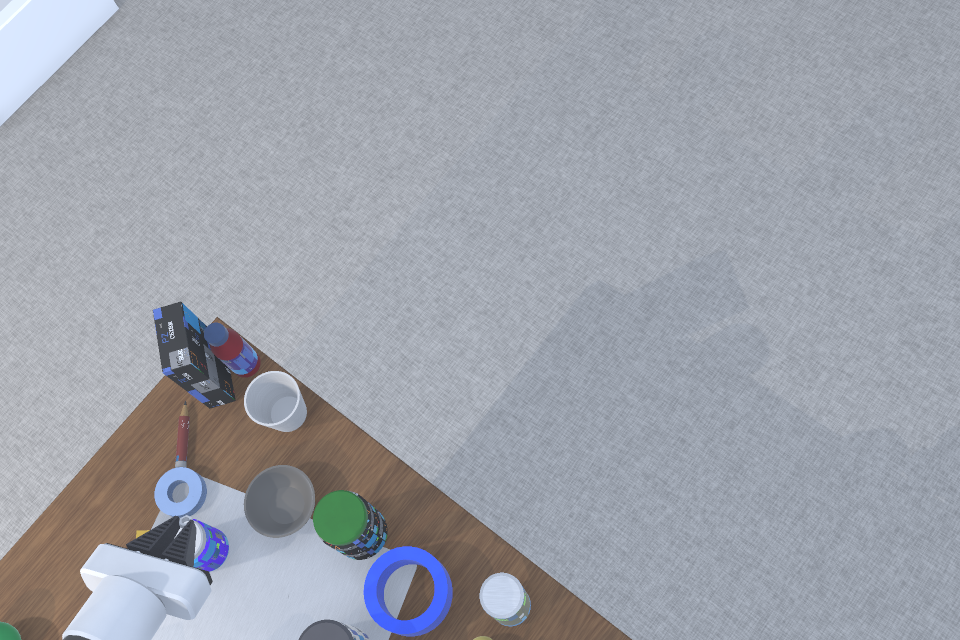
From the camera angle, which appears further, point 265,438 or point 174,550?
point 265,438

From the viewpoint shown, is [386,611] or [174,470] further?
[174,470]

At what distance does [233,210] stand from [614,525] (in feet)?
3.685

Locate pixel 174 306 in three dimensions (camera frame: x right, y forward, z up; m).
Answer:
(-0.406, 1.317, 0.018)

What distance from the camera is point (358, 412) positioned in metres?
2.092

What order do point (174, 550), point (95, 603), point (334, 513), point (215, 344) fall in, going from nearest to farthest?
point (95, 603)
point (174, 550)
point (334, 513)
point (215, 344)

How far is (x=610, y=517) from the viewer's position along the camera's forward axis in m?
1.955

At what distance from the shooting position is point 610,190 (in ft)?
7.262

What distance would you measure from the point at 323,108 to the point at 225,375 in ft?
3.669

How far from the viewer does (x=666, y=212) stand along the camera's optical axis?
7.148 ft

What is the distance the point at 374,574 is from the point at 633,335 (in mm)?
972

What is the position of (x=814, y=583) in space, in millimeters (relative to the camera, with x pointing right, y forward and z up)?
(631, 1869, -497)

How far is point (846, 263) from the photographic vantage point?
2.090 m

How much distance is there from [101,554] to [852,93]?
1886 millimetres

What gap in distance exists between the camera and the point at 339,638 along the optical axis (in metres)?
1.197

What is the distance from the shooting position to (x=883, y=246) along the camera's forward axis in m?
2.094

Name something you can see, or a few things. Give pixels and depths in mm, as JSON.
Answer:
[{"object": "marker", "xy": [182, 438], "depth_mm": 1414}]

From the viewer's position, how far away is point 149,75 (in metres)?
2.471
